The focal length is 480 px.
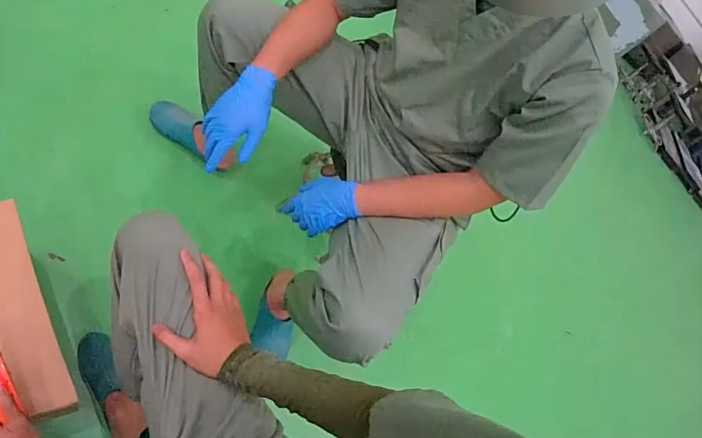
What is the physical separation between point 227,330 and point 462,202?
0.457 m

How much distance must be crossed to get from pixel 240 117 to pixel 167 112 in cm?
51.2

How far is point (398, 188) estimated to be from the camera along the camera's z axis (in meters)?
0.830

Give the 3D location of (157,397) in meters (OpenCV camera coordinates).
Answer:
(-0.255, 0.248, 0.577)

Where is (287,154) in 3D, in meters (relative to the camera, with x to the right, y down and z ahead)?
(-0.205, -0.211, 1.540)

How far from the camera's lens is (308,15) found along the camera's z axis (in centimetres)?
78.7

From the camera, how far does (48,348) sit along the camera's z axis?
59.3cm

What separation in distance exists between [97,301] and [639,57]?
4.282 m

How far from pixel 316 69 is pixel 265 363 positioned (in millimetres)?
583

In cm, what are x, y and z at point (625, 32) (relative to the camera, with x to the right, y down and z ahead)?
(195.8, -123.5, 269.7)

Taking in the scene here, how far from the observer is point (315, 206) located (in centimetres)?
87.8

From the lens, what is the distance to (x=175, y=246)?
608 mm

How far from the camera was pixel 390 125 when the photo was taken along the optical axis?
2.842ft

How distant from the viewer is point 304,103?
3.010ft

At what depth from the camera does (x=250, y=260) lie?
120.1 centimetres

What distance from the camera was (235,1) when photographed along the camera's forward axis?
0.782 m
